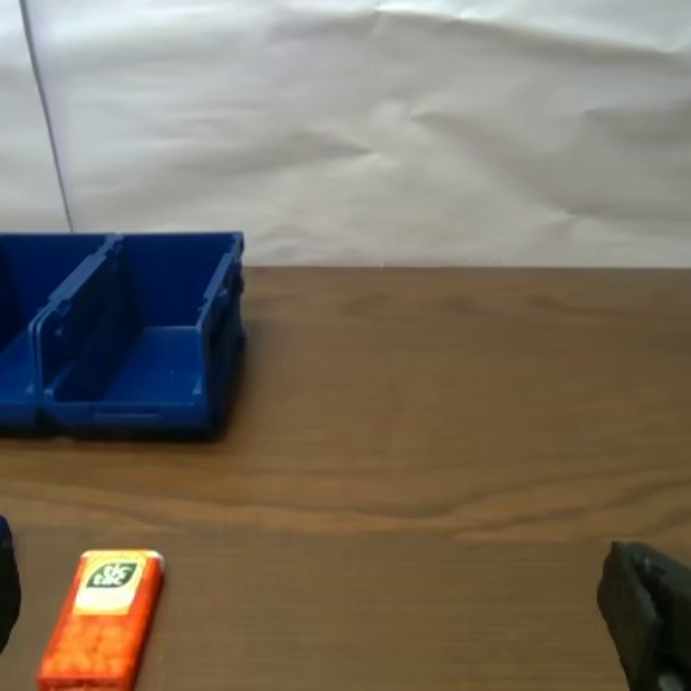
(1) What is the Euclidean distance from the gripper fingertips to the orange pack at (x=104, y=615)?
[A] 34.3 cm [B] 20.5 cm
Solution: B
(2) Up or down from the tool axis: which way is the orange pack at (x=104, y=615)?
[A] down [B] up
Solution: A
